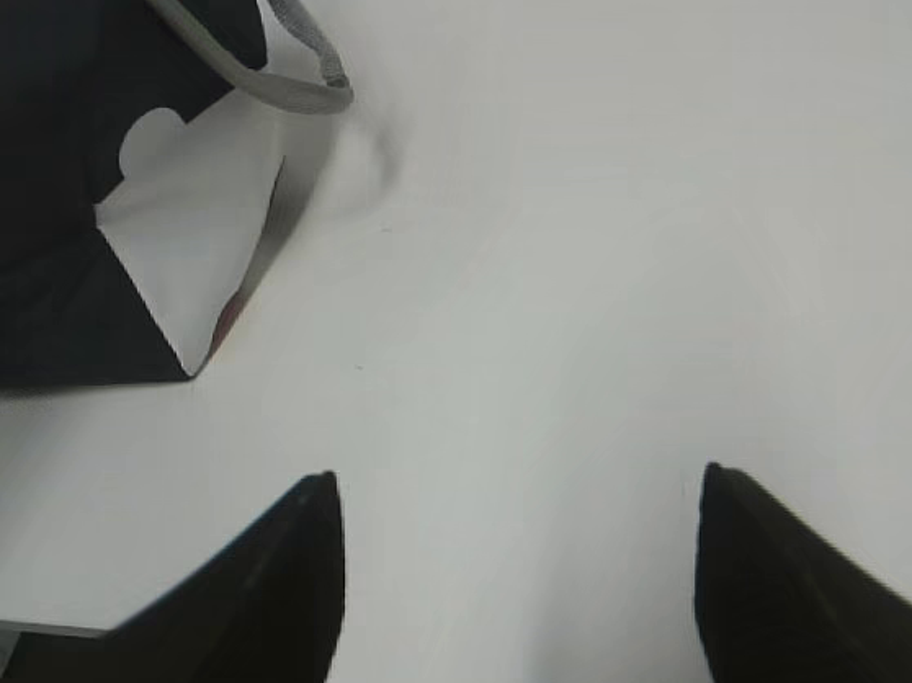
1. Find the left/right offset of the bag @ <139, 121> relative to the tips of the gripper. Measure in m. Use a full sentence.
The arm's lateral step to align the jaws with the bag @ <139, 121> is 0.164 m to the left.
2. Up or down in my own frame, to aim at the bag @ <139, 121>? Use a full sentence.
For pointing at the bag @ <139, 121>, the required shift in the wrist image is up.
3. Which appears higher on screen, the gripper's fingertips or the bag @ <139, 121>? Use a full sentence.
In the picture, the bag @ <139, 121> appears higher than the gripper's fingertips.
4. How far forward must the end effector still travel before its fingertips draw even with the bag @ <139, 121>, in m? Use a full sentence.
The axial distance from the jaws to the bag @ <139, 121> is 0.279 m.
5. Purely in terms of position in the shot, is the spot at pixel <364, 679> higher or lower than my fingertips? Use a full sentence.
In the shot, the spot at pixel <364, 679> appears lower than the fingertips.
